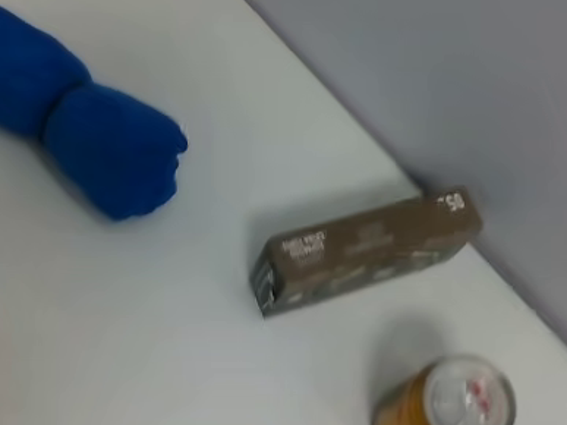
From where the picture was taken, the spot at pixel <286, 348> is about 59.5cm away.
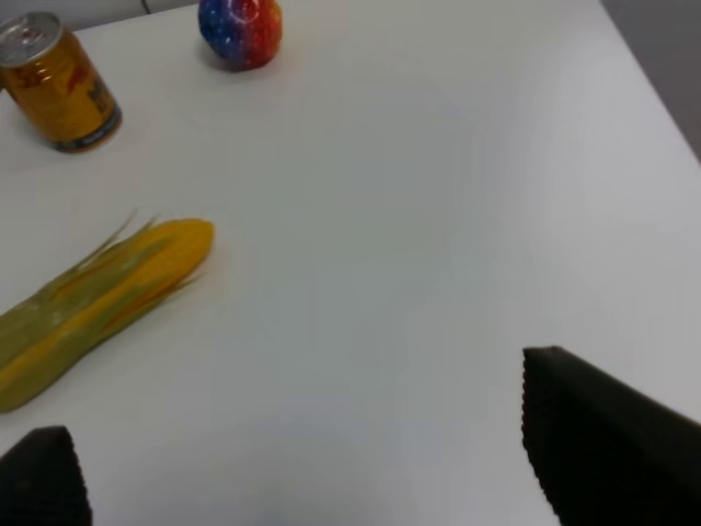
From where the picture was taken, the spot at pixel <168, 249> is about 43.6cm away.
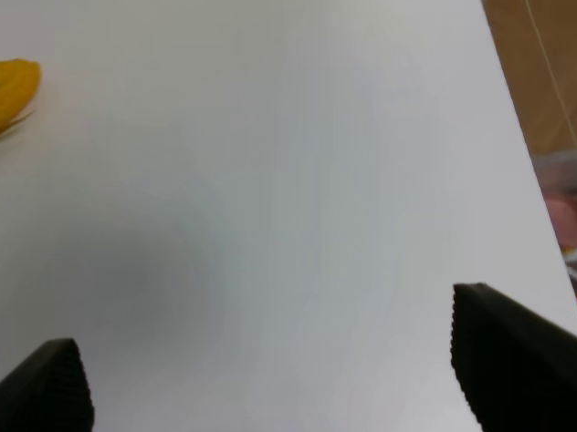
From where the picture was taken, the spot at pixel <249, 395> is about 36.3cm away.
